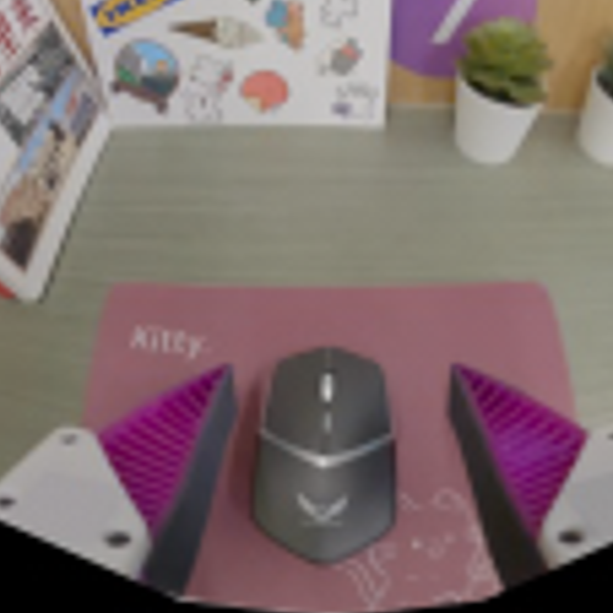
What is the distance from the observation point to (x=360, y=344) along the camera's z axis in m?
0.252

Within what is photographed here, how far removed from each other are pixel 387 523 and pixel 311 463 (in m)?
0.043

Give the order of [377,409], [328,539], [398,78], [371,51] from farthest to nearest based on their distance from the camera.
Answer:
[398,78]
[371,51]
[377,409]
[328,539]

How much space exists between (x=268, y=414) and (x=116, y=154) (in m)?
0.231

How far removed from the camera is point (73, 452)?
0.102m

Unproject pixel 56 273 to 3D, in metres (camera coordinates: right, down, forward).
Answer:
(-0.163, -0.013, 0.282)

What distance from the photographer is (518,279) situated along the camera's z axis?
26.4cm

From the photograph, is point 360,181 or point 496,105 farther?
point 360,181

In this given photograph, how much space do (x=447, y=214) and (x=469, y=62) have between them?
0.098 meters

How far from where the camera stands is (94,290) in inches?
10.83

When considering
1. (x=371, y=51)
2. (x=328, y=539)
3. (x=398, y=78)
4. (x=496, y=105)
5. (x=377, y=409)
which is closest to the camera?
(x=328, y=539)

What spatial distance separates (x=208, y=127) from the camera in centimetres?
33.1

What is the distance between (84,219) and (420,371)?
0.775 ft

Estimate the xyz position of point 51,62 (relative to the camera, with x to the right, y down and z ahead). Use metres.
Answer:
(-0.181, -0.155, 0.261)

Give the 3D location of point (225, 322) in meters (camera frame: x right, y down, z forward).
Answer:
(-0.045, 0.010, 0.261)

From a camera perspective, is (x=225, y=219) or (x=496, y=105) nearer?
(x=496, y=105)

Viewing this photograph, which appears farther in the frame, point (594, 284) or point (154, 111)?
point (154, 111)

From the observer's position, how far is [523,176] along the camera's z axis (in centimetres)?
29.8

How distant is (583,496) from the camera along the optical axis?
8.0 centimetres

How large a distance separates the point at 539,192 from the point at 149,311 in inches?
10.36

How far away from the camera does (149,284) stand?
0.274m

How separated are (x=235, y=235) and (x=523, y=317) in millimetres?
178

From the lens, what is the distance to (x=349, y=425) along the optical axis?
0.206 metres
